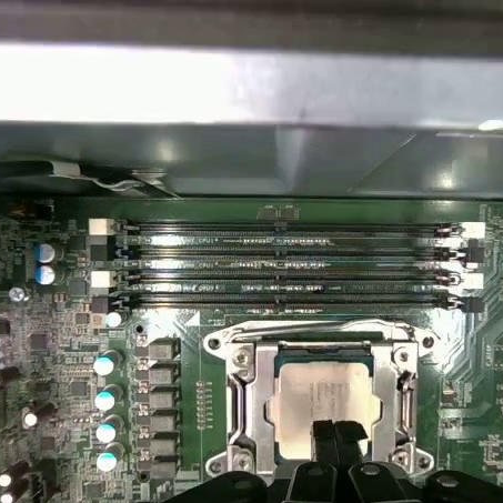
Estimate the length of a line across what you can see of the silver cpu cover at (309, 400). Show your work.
Real size ~ 8.1 cm
Edges: (228, 402), (415, 399)
Size in the image = sqrt((415 - 228)**2 + (402 - 399)**2) = 187 px
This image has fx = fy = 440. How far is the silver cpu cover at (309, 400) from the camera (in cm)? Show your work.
Depth = focal length * real size / size in the image = 440 * 8.1 / 187 = 19.1 cm
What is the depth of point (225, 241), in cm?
18.7
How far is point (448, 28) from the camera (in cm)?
4.1
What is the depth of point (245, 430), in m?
0.190
